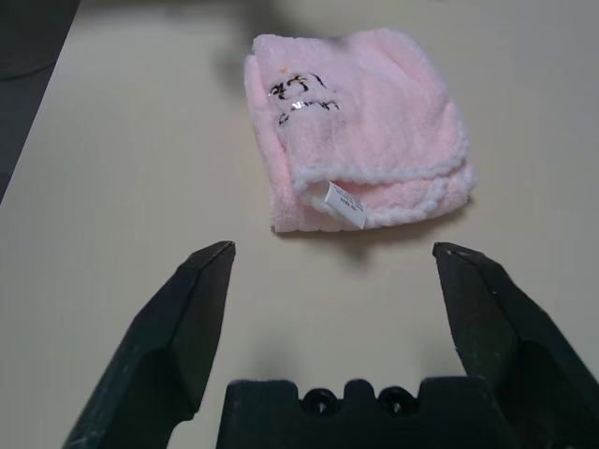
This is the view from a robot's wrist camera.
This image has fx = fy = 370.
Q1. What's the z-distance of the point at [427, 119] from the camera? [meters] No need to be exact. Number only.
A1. 0.23

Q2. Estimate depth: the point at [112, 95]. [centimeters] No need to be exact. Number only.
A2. 26

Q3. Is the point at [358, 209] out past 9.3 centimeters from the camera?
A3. yes

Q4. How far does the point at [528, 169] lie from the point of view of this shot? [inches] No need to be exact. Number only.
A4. 10

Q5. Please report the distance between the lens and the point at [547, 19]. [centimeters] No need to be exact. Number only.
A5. 40

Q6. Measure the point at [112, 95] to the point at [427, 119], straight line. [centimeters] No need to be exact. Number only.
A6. 22

